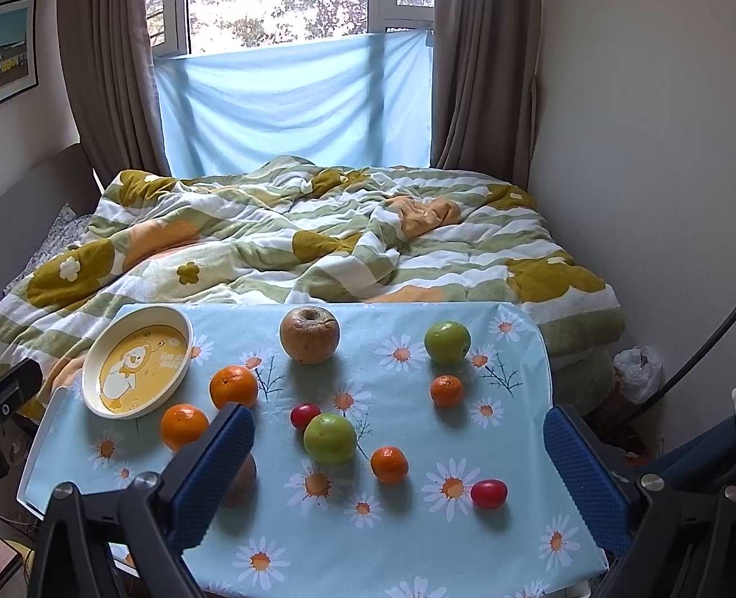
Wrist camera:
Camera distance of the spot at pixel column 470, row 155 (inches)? Approx. 55.7 in.
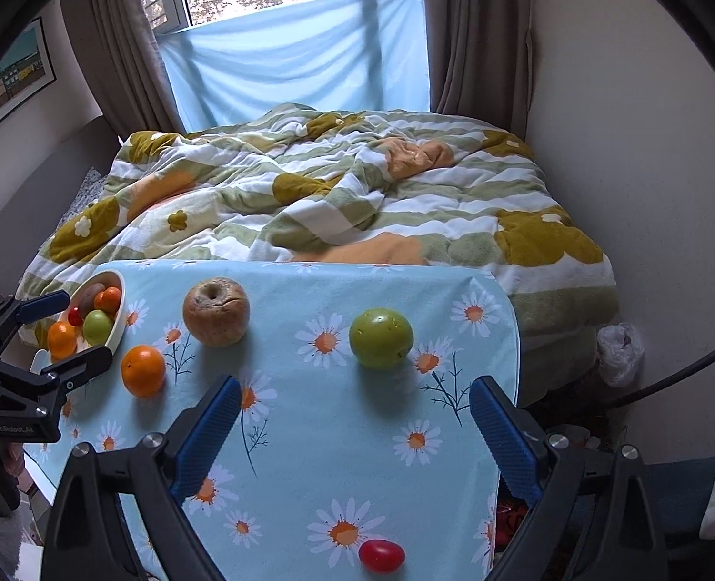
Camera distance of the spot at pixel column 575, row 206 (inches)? Approx. 29.0 in.
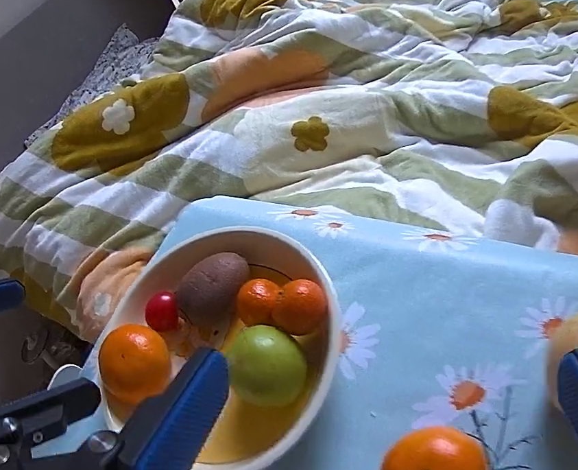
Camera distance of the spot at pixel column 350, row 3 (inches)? Approx. 41.5 in.
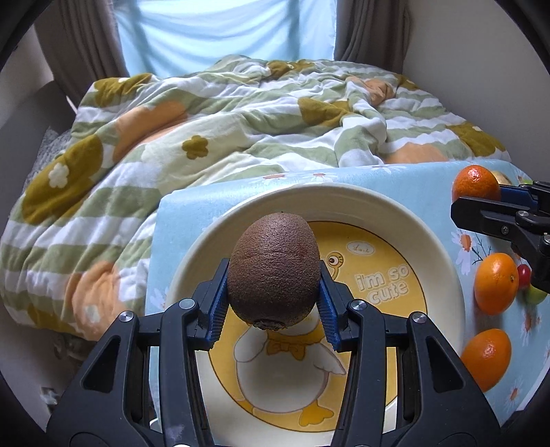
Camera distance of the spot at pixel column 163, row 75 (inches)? Approx. 38.7 in.
